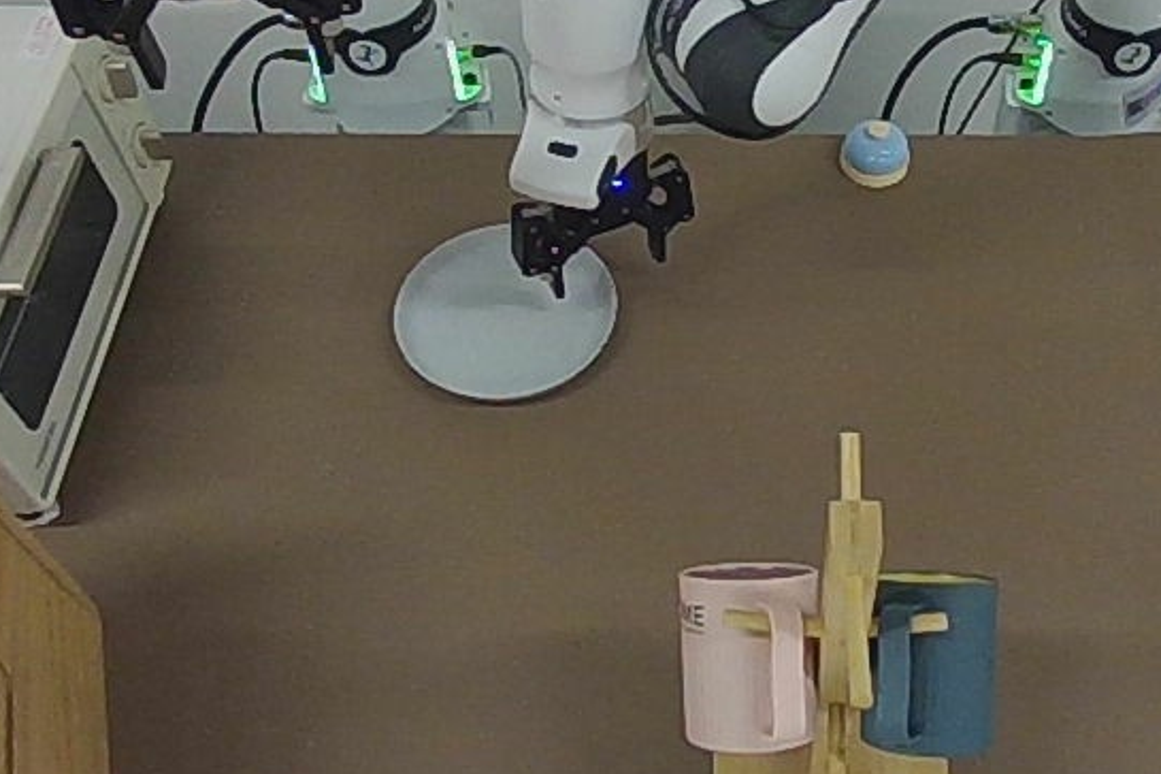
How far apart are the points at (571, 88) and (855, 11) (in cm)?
20.0
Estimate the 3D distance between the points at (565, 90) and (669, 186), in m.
0.17
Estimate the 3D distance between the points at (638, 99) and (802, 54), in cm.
14.2
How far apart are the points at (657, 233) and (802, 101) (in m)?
0.26
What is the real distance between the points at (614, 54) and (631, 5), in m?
0.04
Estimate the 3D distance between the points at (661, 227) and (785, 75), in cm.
26.8
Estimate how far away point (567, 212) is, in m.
1.02
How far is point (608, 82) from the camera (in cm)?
89.2
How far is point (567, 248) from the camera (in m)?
1.04
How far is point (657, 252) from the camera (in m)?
1.11
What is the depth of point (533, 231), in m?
1.01
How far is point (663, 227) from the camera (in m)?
1.09
